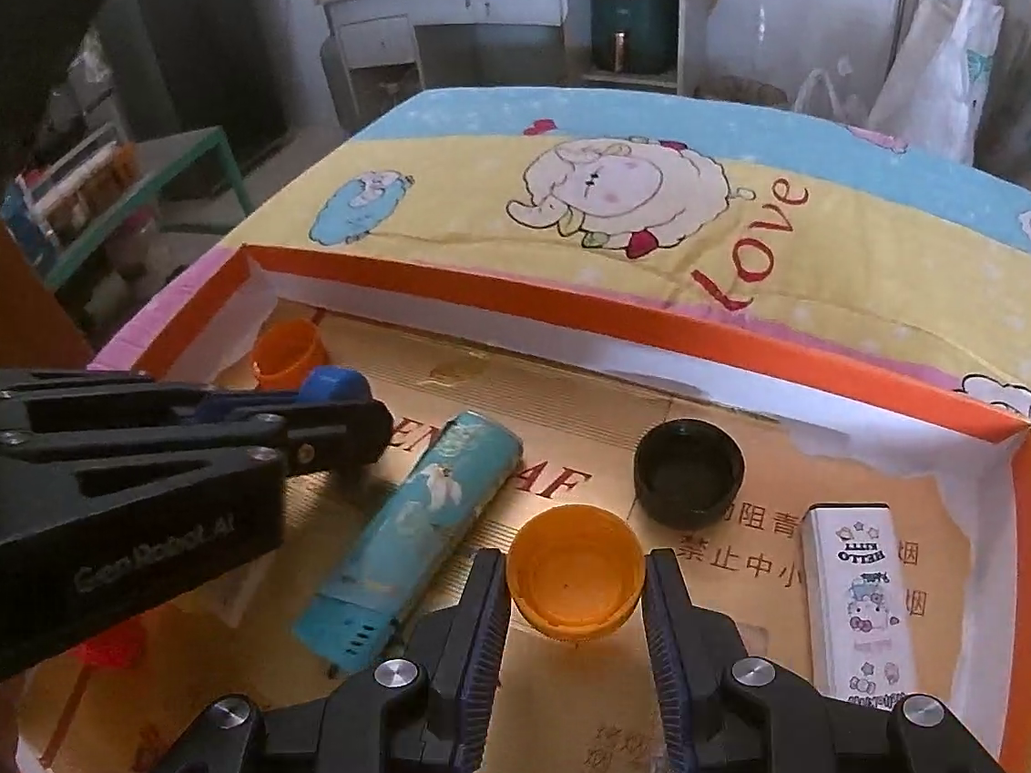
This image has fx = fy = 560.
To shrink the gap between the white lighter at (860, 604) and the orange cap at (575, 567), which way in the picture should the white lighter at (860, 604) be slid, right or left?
left
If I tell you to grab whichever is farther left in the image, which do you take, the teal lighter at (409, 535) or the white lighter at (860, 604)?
the teal lighter
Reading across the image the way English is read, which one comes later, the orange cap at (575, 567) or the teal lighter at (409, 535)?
the orange cap
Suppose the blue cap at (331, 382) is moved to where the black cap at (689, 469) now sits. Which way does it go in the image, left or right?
right
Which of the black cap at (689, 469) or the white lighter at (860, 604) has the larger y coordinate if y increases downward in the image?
the white lighter
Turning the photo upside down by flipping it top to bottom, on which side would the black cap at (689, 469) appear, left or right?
right
